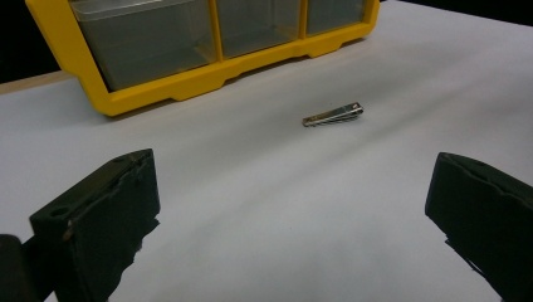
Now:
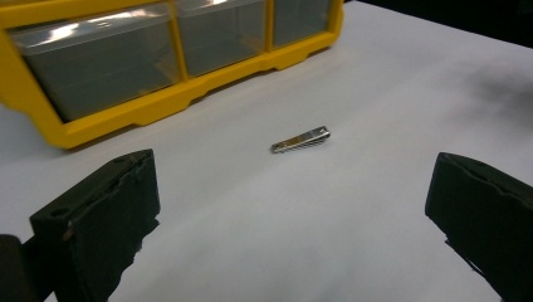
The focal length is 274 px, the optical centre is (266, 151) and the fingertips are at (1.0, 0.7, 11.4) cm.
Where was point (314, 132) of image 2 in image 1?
[347, 108]
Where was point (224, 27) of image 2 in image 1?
[259, 17]
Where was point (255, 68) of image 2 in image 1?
[289, 53]
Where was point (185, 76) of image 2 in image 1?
[221, 56]
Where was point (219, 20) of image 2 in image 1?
[255, 10]
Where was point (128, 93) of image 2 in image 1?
[168, 70]
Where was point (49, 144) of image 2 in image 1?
[95, 110]
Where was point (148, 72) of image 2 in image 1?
[187, 54]
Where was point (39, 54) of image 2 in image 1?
[93, 21]
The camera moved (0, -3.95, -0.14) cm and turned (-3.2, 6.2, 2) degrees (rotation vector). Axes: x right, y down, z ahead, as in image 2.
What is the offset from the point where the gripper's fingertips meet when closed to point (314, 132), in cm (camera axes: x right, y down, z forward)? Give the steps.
In image 1: (347, 108)
Lens distortion: small
With the camera's turn undone = (347, 108) rotated by (3.2, -6.2, -2) degrees = (315, 91)
Parallax in y = 91 − 132 = -41 px
Pixels from centre = 91 − 151 = -60 px
Depth = (focal length × move down − pixels from centre × move ahead) / parallax = (274 × (-3.95) − (-60) × (-0.14)) / (-41) = (-1082.3 − 8.4) / (-41) = -1090.7 / (-41) = 26.6 cm
Right of the camera = (x − centre x) × depth / focal length = (314 − 266) × 26.6 / 274 = 4.7 cm
Down from the camera = (y − centre y) × depth / focal length = (132 − 151) × 26.6 / 274 = -1.8 cm
From the fingertips = (right, down, depth) − fingertips = (4.7, -1.8, 26.6) − (1.0, 0.7, 11.4) = (3.7, -2.5, 15.2) cm
Between the fingers? no
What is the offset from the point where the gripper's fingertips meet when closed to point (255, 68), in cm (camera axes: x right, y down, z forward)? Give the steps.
In image 1: (289, 53)
Lens distortion: small
With the camera's turn undone = (289, 53) rotated by (3.2, -6.2, -2) degrees = (256, 35)
Parallax in y = 35 − 68 = -33 px
Pixels from centre = 35 − 151 = -116 px
Depth = (focal length × move down − pixels from centre × move ahead) / parallax = (274 × (-3.95) − (-116) × (-0.14)) / (-33) = (-1082.3 − 16.24) / (-33) = -1098.54 / (-33) = 33.3 cm
Right of the camera = (x − centre x) × depth / focal length = (255 − 266) × 33.3 / 274 = -1.3 cm
Down from the camera = (y − centre y) × depth / focal length = (68 − 151) × 33.3 / 274 = -10.1 cm
From the fingertips = (right, down, depth) − fingertips = (-1.3, -10.1, 33.3) − (1.0, 0.7, 11.4) = (-2.3, -10.8, 21.9) cm
Between the fingers? no
